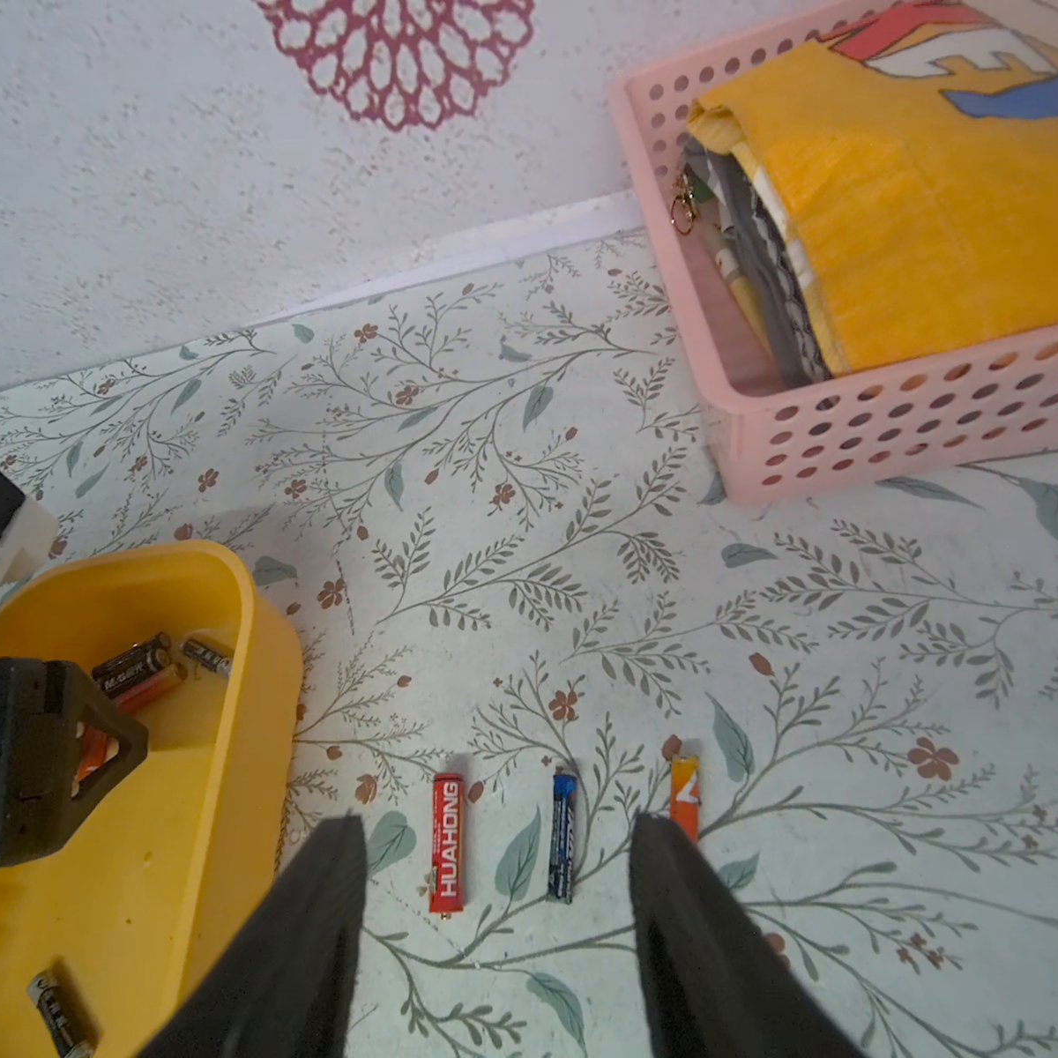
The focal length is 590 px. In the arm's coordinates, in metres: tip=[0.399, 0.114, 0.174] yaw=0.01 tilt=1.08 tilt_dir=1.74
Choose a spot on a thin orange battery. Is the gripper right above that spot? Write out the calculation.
Thin orange battery: pixel (688, 791)
Spot straight below the gripper: (621, 911)
Error right in the image ≈ 0.030 m
Error up in the image ≈ 0.036 m
Image right, in the arm's axes = (cos(yaw), sin(yaw)) = (cos(0.01), sin(0.01)) = (1.000, 0.010)
Image up, in the arm's axes = (-sin(yaw), cos(yaw)) = (-0.010, 1.000)
Move = error right × image right + error up × image up = 0.030 × (1.000, 0.010) + 0.036 × (-0.010, 1.000) = (0.030, 0.036) m
Goal = tip + move = (0.399, 0.114) + (0.030, 0.036) = (0.429, 0.150) m
Length of the move = √(0.030² + 0.036²) = 0.047 m
Lined up (within 0.02 m)? 0.047 ≥ 0.02, so no
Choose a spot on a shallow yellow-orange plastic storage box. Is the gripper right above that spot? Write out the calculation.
Shallow yellow-orange plastic storage box: pixel (129, 909)
Spot straight below the gripper: (621, 911)
Error right in the image ≈ -0.224 m
Error up in the image ≈ 0.000 m
Image right, in the arm's axes = (cos(yaw), sin(yaw)) = (cos(0.01), sin(0.01)) = (1.000, 0.010)
Image up, in the arm's axes = (-sin(yaw), cos(yaw)) = (-0.010, 1.000)
Move = error right × image right + error up × image up = -0.224 × (1.000, 0.010) + 0.000 × (-0.010, 1.000) = (-0.224, -0.002) m
Goal = tip + move = (0.399, 0.114) + (-0.224, -0.002) = (0.175, 0.112) m
Length of the move = √((-0.224)² + (-0.002)²) = 0.224 m
Lined up (within 0.02 m)? 0.224 ≥ 0.02, so no
